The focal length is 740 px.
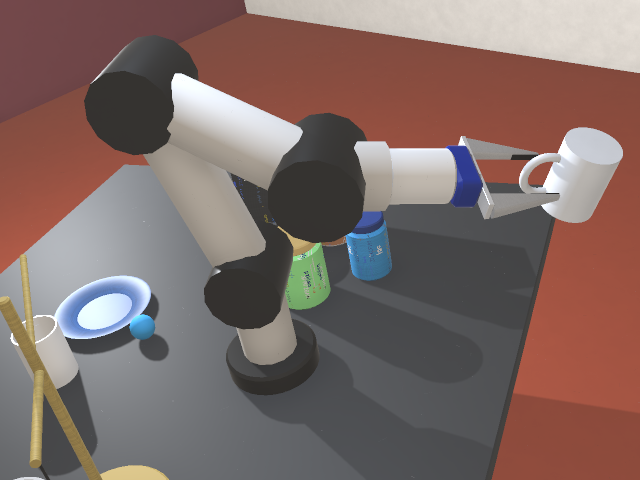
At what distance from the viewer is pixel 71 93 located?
4.143 metres

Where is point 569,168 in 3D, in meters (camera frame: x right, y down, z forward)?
(0.281, -0.081, 0.838)

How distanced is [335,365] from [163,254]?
0.477 meters

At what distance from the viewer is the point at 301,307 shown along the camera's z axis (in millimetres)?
1176

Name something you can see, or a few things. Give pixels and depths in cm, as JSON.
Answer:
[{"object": "ball", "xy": [142, 327], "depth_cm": 116.6}, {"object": "mug", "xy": [576, 173], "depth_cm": 83.4}]

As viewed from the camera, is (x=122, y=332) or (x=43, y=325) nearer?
(x=43, y=325)

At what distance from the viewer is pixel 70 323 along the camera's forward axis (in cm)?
124.4

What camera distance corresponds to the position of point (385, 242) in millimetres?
1187

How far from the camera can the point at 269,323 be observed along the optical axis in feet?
3.294

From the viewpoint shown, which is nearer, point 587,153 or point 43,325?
point 587,153

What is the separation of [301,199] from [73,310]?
2.182ft

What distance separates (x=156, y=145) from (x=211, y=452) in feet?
1.343

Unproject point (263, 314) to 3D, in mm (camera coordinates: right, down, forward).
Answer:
(-73, 97, 967)

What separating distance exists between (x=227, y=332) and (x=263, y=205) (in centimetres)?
28.9

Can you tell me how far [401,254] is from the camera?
1264 millimetres

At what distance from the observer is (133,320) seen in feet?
3.854

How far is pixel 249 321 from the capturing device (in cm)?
97.7

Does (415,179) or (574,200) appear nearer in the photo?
(415,179)
